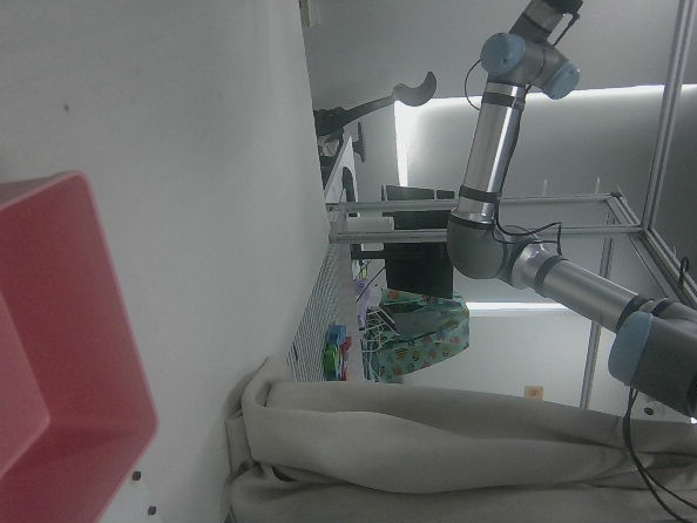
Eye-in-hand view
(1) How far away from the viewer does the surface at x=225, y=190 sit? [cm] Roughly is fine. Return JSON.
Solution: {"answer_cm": 90}
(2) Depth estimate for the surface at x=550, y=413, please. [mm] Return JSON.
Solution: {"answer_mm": 893}
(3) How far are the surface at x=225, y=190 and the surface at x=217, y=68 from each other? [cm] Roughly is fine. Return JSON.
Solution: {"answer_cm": 19}
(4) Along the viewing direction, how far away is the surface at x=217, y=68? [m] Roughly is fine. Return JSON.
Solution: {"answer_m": 0.87}
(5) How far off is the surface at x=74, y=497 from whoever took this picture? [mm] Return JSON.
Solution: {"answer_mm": 417}
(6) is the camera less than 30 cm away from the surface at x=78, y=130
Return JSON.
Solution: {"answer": false}
